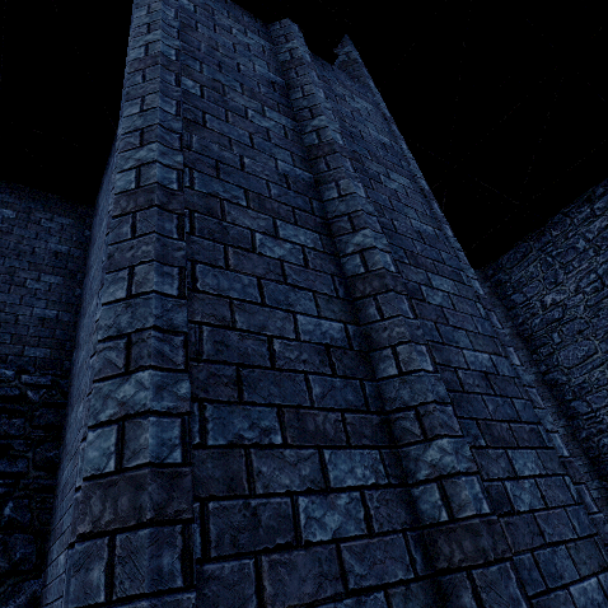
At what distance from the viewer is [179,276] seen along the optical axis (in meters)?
1.94

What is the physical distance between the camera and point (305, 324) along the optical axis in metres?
2.26

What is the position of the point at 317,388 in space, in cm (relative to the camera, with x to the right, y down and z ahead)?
(7, 42, 203)

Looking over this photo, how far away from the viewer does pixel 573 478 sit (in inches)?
113

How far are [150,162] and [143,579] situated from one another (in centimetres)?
203

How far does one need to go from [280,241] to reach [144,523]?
1732 mm

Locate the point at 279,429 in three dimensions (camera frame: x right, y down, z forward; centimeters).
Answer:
(-11, 55, 178)

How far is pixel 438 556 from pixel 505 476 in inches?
36.1

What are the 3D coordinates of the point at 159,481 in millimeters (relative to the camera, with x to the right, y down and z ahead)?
(-499, 612, 1383)

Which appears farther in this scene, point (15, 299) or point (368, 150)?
point (15, 299)

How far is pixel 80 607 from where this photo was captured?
3.90 feet

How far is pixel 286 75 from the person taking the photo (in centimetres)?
424

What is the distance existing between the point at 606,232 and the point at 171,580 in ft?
42.4

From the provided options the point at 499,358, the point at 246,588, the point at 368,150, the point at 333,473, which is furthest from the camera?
the point at 368,150

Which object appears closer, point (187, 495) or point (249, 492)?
point (187, 495)

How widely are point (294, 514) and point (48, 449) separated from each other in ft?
17.6

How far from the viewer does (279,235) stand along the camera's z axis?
2.59 meters

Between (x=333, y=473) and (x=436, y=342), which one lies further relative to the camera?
(x=436, y=342)

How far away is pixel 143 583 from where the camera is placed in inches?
46.9

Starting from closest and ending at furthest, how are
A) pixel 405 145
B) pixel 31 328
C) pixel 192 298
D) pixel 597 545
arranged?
pixel 192 298 < pixel 597 545 < pixel 405 145 < pixel 31 328

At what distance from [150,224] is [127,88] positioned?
4.74 ft

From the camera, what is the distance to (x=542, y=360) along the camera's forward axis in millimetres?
11431

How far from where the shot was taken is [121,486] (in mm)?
1360
